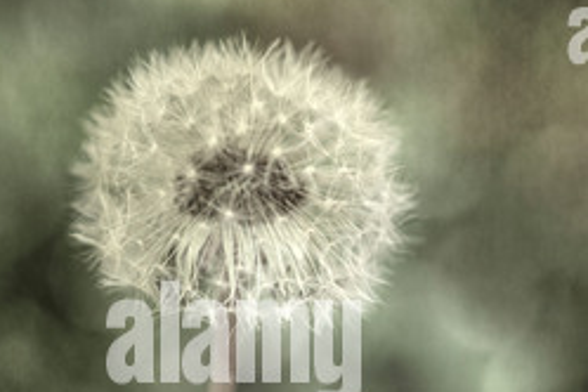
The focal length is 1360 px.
Can you tell how far the flower head center is from the camera? (Unit: centimeters) Round it.
17cm

